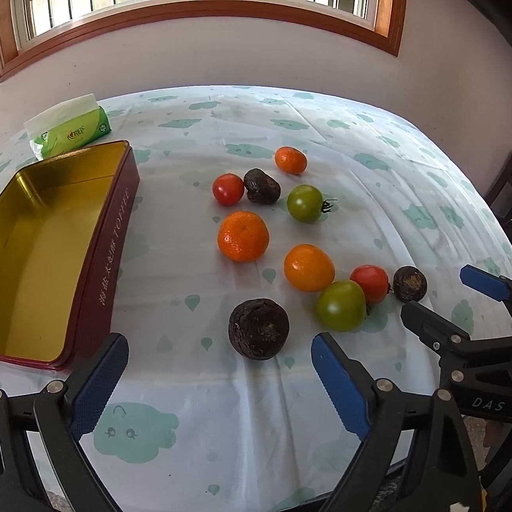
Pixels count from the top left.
- Horizontally in the photo, is the path from the green tomato seen at 341,308 to the red tomato seen at 227,189 to the right or to the left?
= left
- To end up at the dark brown fruit seen at 258,324, does the red tomato seen at 227,189 have to move farther from the camera or closer to it?
= closer
- Imagine someone sliding the green tomato seen at 341,308 over to the dark brown fruit seen at 258,324. Right or left, in the image?
= left
- If the red tomato seen at 227,189 is the reference, is the green tomato seen at 341,308 farther from the camera or closer?
= closer
- Is the width of the red tomato seen at 227,189 larger than 50 mm? Write 1 for yes and 0 for no.
= 0
